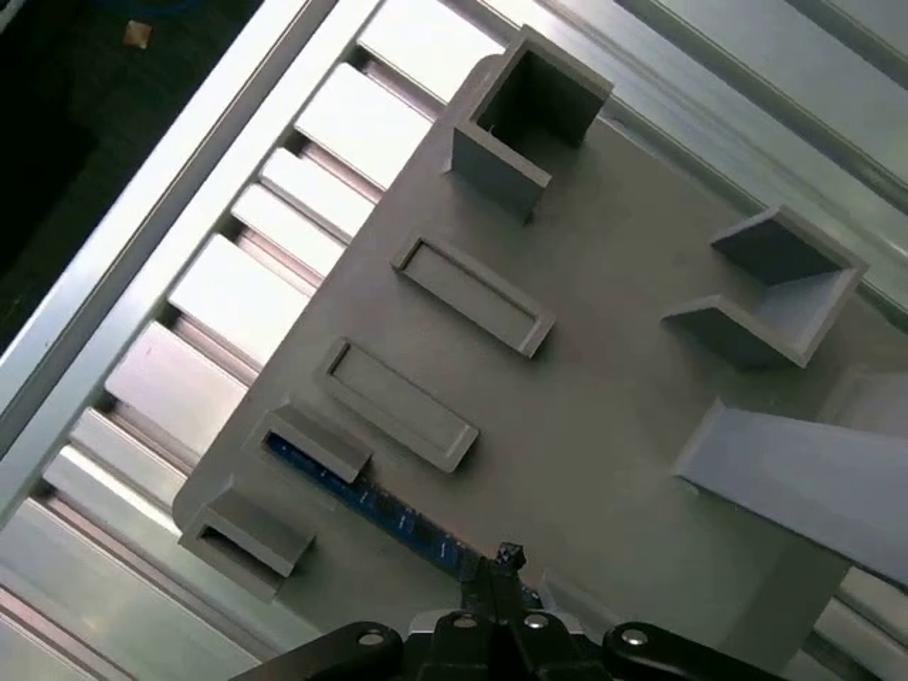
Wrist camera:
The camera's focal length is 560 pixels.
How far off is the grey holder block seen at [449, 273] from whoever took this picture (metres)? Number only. 0.191
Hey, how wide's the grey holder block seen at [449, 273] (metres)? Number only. 0.018
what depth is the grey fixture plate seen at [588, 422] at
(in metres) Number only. 0.201
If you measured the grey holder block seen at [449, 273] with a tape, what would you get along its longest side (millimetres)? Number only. 56
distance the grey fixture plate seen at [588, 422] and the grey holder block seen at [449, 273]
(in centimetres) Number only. 7.2
